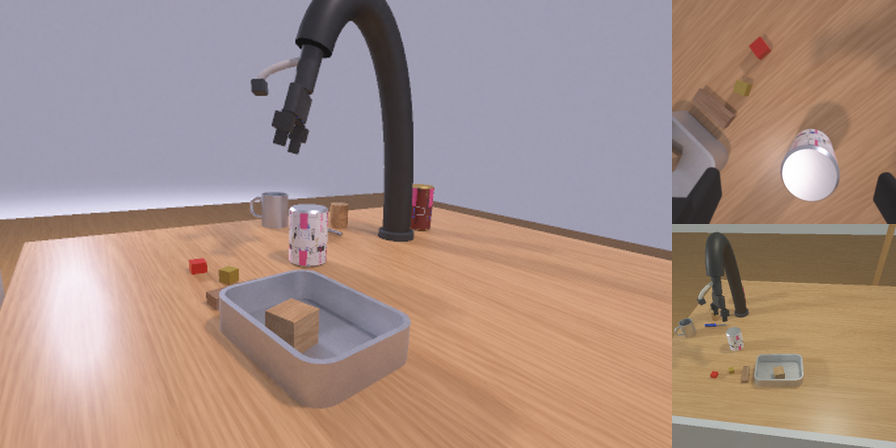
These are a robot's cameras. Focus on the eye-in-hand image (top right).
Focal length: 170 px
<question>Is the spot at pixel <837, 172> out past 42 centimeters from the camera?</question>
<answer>no</answer>
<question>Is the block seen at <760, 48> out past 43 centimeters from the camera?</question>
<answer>no</answer>
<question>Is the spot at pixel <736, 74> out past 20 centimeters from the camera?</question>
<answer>yes</answer>
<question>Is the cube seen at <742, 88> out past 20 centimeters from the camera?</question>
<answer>yes</answer>
